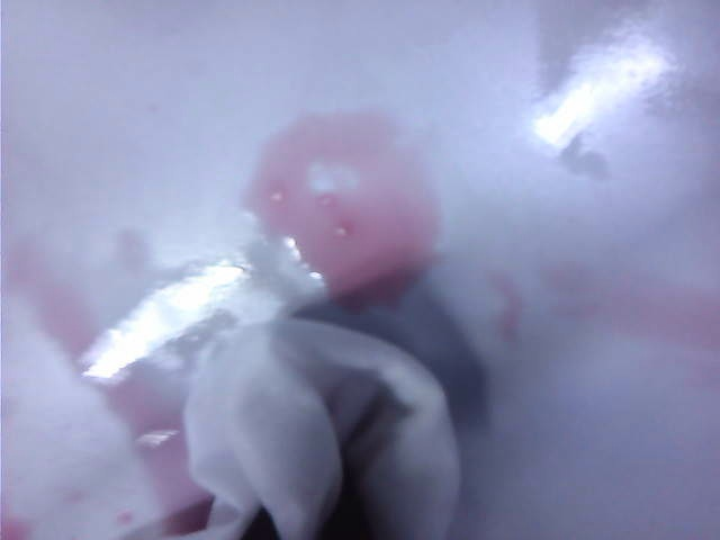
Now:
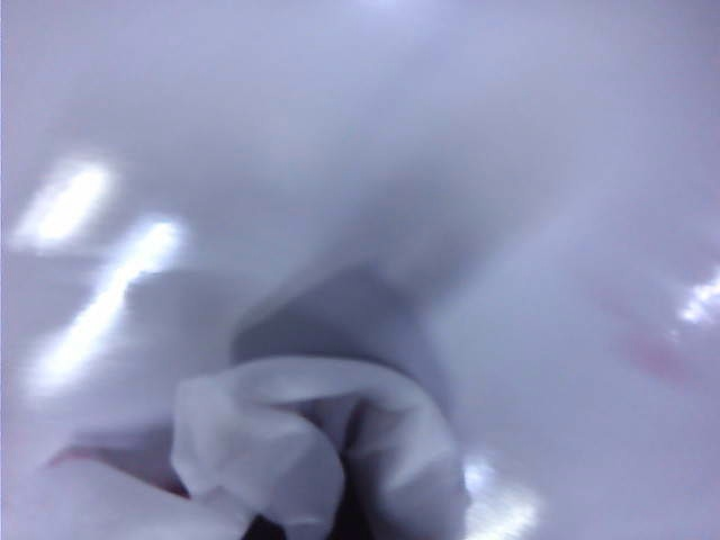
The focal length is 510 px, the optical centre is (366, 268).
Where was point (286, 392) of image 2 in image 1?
moved
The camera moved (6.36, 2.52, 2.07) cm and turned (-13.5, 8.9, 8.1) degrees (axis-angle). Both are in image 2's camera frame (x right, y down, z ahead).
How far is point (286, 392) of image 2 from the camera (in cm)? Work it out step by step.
In image 1: it moved, so can't triangulate
Depth by eye ~ 10.8 cm
